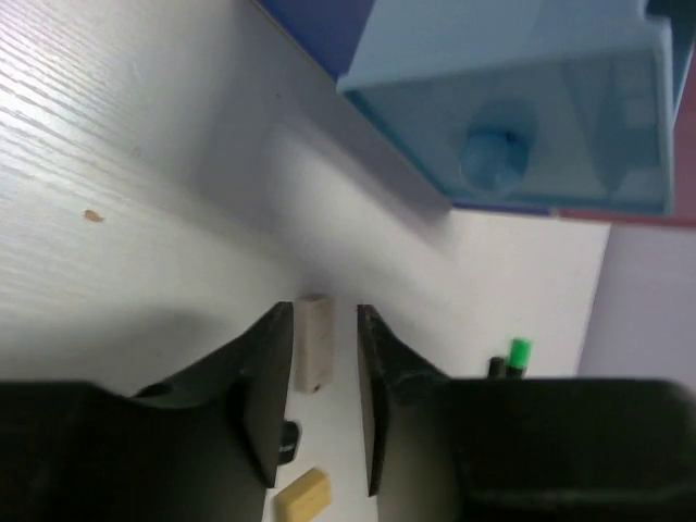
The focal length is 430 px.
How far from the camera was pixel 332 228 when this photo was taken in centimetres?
24.8

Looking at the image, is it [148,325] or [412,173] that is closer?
[148,325]

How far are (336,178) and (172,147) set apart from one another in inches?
3.87

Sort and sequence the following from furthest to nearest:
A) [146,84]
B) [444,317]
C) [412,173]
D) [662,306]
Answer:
[662,306]
[444,317]
[412,173]
[146,84]

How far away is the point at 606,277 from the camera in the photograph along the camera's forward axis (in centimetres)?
84.2

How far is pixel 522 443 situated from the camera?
0.031 metres

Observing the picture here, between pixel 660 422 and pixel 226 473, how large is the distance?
58mm

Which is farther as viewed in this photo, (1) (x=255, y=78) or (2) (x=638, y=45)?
(1) (x=255, y=78)

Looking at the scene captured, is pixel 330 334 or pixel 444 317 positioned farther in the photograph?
pixel 444 317

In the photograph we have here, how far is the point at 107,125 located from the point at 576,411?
0.557ft

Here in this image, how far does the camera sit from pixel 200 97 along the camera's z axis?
17.8 cm

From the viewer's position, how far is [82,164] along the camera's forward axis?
0.149 meters

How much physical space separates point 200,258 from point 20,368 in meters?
0.075

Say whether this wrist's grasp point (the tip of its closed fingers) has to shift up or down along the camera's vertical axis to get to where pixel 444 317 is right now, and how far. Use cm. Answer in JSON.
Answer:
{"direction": "down", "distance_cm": 2.8}

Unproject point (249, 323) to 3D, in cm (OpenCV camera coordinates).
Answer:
(-4.5, 2.9, 21.3)

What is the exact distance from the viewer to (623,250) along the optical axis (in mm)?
841

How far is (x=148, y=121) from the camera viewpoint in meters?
0.163

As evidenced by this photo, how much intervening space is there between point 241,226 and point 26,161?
0.087 meters

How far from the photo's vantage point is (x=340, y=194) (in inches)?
9.80

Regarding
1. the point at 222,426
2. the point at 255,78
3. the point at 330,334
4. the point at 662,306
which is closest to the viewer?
the point at 222,426

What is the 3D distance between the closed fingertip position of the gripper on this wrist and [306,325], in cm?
8.3

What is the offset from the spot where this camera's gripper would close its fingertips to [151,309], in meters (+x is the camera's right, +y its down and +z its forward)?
(-0.072, 0.001, 0.026)

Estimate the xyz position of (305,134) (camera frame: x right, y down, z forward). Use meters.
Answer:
(-0.018, -0.068, 0.222)

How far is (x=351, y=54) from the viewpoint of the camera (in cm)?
19.7

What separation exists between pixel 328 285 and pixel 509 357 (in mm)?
338

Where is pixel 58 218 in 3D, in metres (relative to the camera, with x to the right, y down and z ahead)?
(-0.097, -0.016, 0.146)

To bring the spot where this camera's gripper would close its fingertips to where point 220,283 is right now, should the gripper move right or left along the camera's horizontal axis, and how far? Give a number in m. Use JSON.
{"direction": "left", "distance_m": 0.050}
